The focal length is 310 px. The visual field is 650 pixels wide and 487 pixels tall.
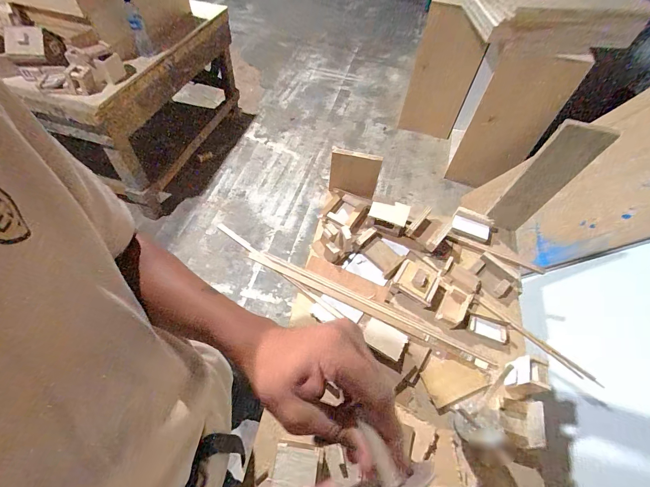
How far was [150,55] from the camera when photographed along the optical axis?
1.342 meters

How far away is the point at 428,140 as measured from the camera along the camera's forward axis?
2.172 metres

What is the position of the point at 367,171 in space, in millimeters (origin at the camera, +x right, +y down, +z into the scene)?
(109, -186, 796)

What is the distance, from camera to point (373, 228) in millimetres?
793

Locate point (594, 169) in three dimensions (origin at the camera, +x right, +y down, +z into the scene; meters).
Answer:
(1.066, -0.294, 1.225)

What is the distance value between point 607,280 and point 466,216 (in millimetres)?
746

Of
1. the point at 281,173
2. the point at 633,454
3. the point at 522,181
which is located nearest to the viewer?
the point at 522,181

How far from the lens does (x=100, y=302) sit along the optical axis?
0.249 meters

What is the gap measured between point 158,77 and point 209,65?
926mm

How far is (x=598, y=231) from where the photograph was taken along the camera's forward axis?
3.785 ft

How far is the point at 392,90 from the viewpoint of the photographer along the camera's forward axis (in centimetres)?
254.0

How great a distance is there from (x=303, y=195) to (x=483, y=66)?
48.37 inches

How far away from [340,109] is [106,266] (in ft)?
7.821

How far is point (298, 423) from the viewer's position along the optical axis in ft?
0.677

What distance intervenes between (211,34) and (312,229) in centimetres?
145.4

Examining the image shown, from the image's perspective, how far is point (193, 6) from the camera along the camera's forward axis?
1656 millimetres

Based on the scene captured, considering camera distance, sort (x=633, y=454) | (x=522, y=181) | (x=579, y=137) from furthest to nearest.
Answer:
(x=633, y=454), (x=522, y=181), (x=579, y=137)

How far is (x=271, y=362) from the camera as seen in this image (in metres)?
0.227

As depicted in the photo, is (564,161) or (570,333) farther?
(570,333)

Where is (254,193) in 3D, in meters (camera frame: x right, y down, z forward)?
(-0.443, -0.312, 1.937)

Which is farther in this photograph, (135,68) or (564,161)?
(135,68)

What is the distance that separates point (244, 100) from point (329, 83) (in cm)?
72.8

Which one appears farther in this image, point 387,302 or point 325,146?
point 325,146
